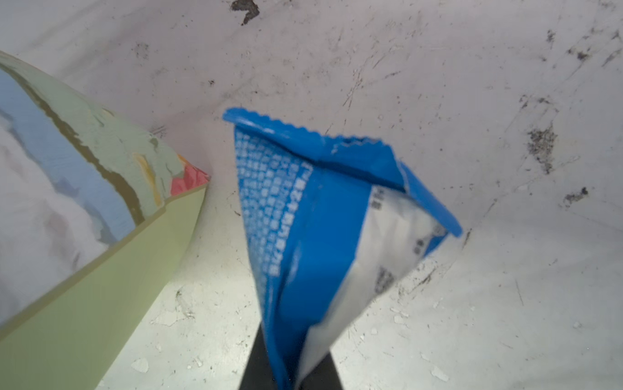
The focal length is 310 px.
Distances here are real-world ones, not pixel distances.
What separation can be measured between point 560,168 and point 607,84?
2.27 inches

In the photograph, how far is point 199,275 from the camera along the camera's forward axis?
0.859ft

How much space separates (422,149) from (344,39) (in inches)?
4.12

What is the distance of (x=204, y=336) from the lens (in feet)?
0.842

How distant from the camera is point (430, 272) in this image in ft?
0.724

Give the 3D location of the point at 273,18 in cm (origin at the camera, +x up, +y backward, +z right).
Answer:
(15.1, -26.2, -3.5)

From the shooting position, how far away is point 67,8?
330 mm

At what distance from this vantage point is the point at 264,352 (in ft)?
0.261

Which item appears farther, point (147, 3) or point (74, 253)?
point (147, 3)

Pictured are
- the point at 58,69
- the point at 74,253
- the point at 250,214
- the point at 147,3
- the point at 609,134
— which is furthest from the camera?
the point at 58,69

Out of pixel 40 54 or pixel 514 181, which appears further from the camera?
pixel 40 54

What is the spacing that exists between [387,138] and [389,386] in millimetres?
157

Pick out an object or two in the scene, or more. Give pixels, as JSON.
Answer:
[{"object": "small blue packet", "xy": [309, 213]}]

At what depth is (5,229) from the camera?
8.1cm

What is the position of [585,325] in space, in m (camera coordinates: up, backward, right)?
(-0.068, -0.201, 0.156)

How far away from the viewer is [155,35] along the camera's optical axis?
0.962 ft

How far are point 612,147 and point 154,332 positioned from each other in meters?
0.352

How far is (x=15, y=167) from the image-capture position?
9.2 centimetres
